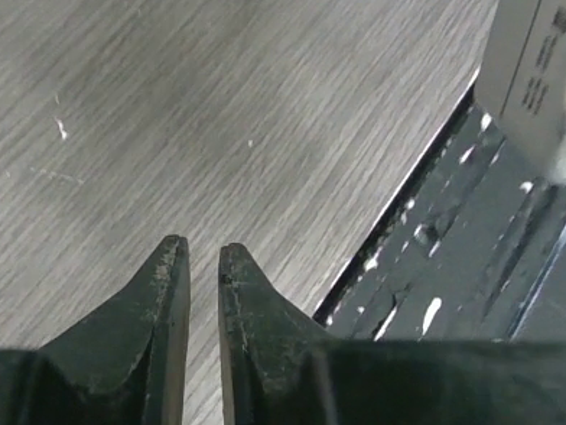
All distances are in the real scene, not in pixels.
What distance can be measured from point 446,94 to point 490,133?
24 mm

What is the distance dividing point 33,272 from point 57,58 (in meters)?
0.083

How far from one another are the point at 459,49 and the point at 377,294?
0.119m

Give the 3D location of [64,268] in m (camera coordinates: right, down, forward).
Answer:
(-0.076, 0.019, 0.210)

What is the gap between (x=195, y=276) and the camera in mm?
222

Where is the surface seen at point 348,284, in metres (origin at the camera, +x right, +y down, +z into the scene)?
(0.023, 0.026, 0.238)

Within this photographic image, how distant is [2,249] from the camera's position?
0.206 metres

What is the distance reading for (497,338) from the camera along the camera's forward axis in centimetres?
24.6

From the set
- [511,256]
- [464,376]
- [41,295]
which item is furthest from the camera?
[511,256]

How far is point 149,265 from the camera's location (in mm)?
123

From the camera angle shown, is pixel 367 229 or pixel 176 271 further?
pixel 367 229

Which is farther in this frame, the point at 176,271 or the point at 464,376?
the point at 176,271

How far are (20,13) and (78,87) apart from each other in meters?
0.039

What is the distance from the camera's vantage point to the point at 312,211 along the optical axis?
242mm

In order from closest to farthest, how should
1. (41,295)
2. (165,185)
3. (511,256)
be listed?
(41,295) → (165,185) → (511,256)

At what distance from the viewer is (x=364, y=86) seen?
0.264 m

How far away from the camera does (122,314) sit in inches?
3.75

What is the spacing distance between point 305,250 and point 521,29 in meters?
0.139

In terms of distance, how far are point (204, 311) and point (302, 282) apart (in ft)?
0.125

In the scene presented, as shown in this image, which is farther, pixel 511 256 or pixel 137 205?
pixel 511 256

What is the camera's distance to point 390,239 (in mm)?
247

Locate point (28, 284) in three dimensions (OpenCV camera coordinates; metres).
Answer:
(-0.087, 0.024, 0.205)

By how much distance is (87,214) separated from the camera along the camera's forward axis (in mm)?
217
